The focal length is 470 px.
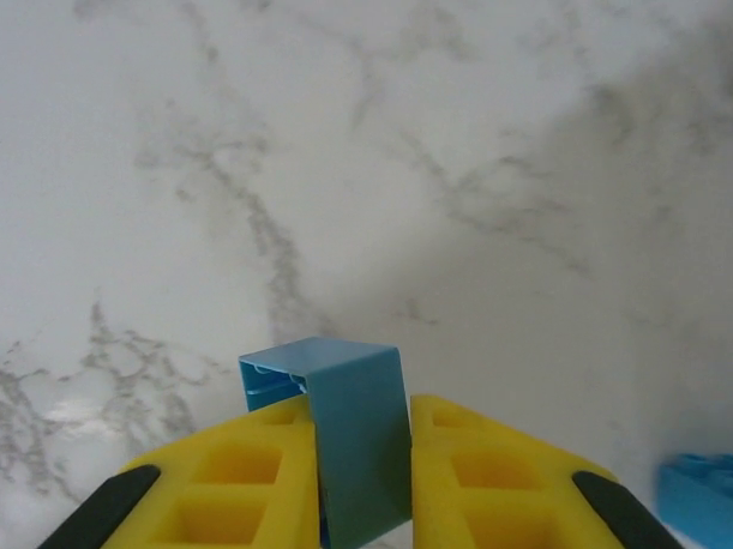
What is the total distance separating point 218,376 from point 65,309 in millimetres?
49

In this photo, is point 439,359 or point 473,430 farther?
point 439,359

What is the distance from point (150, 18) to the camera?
0.141 m

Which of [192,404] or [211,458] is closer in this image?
[211,458]

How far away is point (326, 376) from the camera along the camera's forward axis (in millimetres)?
74

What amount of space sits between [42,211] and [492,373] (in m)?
0.148

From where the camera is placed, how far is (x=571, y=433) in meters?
0.162

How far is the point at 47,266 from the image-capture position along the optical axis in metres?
0.135

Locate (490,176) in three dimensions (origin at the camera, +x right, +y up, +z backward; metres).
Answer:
(0.042, 0.033, -0.159)

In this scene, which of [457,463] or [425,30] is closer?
[457,463]

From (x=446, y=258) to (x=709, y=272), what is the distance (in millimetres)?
101

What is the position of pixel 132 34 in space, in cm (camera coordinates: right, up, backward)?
(-7.1, 7.3, -14.0)

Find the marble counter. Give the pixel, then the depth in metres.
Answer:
(338, 144), 0.150 metres

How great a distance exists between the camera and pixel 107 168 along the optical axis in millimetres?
139

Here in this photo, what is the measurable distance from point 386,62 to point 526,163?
0.058 metres

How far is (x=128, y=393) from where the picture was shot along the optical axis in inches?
5.46

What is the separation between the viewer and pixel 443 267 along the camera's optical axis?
15.6 centimetres

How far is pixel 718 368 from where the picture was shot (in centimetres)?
17.2
